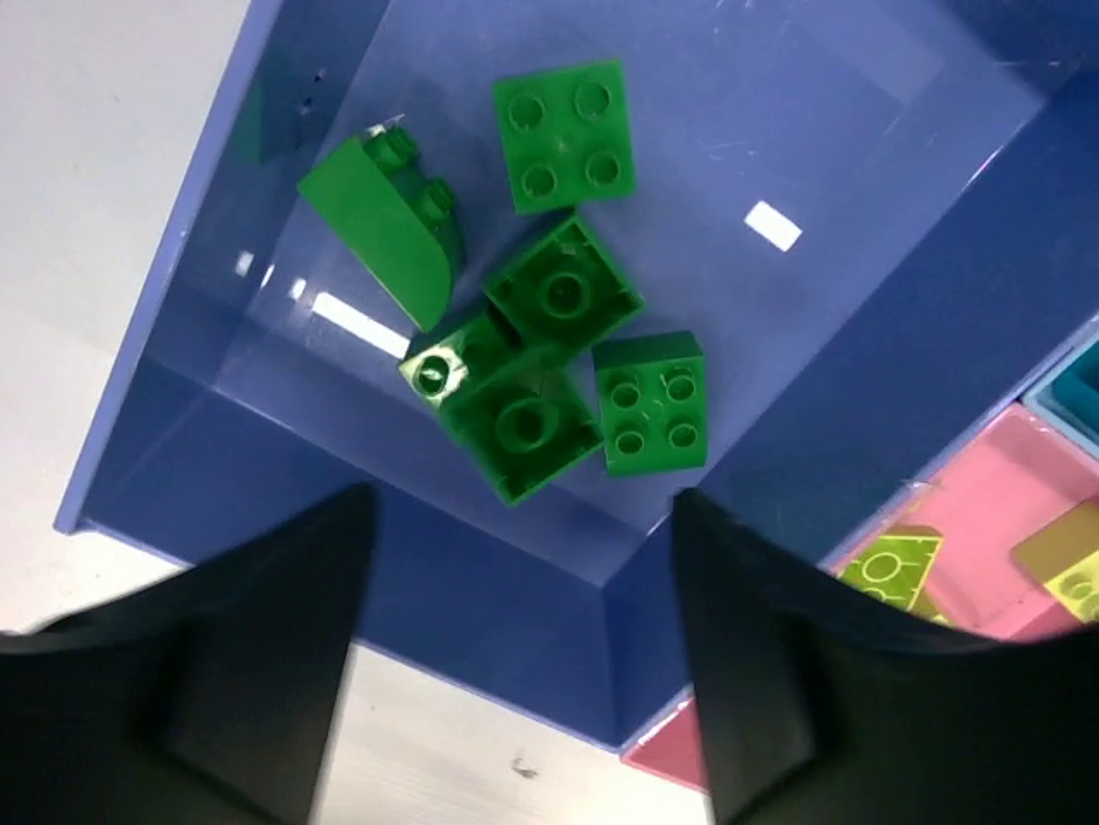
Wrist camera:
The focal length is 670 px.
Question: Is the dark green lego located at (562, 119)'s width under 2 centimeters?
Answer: no

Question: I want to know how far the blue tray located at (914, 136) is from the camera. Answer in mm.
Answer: approx. 180 millimeters

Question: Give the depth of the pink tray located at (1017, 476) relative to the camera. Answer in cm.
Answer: approx. 23.7 centimeters

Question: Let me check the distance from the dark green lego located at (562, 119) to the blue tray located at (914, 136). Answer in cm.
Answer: approx. 9.9 centimeters

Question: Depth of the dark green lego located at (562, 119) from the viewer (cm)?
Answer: approx. 16.0 centimeters

